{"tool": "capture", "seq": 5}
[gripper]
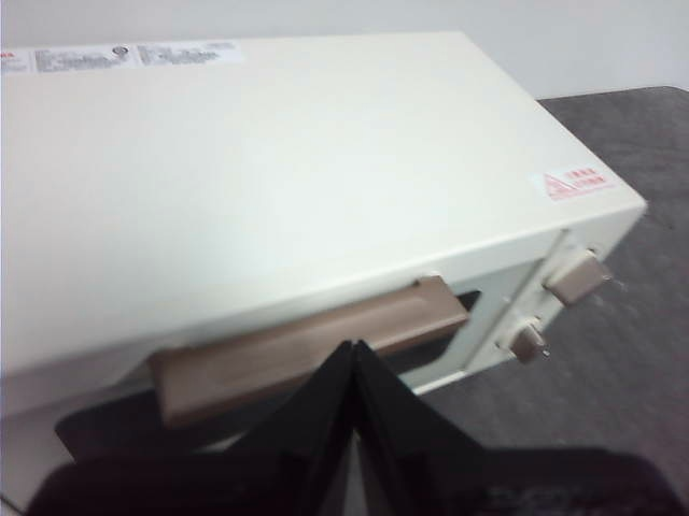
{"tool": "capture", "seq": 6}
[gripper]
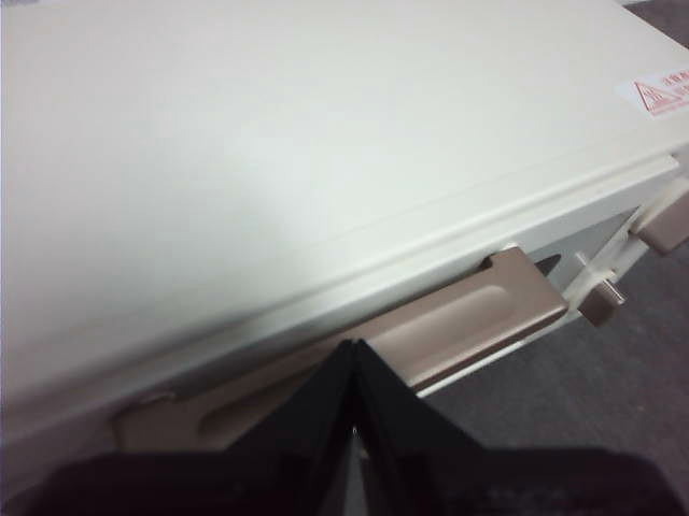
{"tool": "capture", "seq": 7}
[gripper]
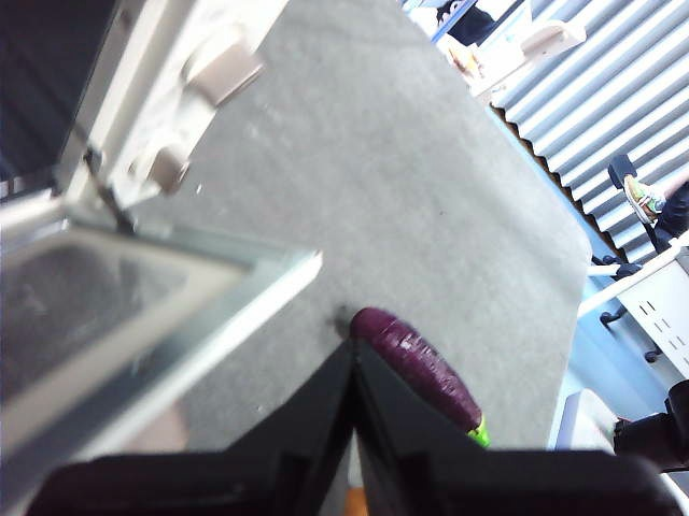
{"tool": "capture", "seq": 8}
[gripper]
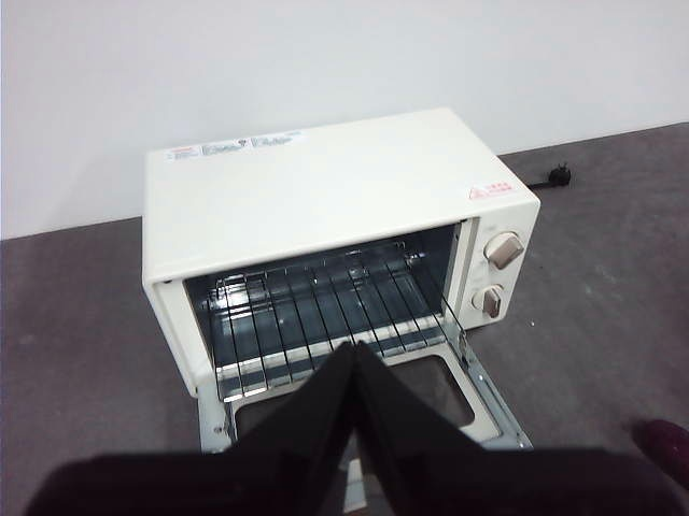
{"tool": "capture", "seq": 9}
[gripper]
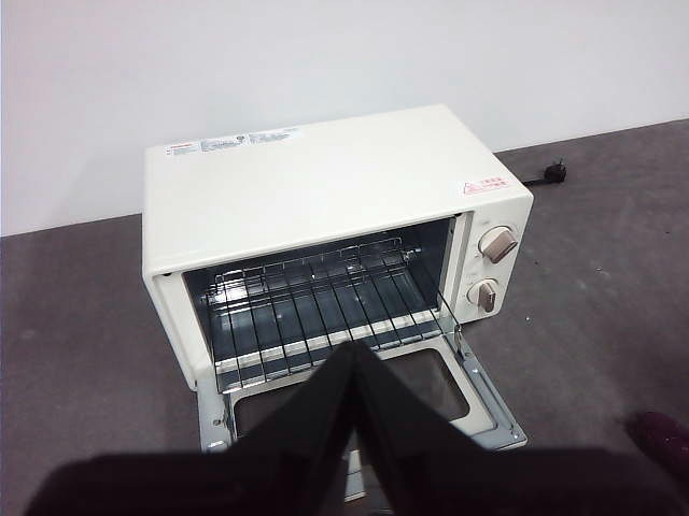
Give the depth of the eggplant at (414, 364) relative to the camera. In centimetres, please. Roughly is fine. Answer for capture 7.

40

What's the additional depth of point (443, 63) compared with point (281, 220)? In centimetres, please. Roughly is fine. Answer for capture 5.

13

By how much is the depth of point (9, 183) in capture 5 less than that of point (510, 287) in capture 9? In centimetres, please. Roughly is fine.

45

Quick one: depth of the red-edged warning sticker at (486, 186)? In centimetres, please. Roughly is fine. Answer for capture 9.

47

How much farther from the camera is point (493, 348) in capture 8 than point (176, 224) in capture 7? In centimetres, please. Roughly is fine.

22

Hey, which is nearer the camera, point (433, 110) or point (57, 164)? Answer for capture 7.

point (57, 164)

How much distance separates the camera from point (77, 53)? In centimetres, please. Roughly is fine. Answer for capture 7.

21

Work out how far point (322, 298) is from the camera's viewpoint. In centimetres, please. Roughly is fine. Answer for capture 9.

61

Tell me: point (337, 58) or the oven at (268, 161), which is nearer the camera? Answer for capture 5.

oven at (268, 161)

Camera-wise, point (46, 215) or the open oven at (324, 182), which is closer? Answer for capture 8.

open oven at (324, 182)

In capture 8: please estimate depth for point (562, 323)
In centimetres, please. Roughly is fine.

61

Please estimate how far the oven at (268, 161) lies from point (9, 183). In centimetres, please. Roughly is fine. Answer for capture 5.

11

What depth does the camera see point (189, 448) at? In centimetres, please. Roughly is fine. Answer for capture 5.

26

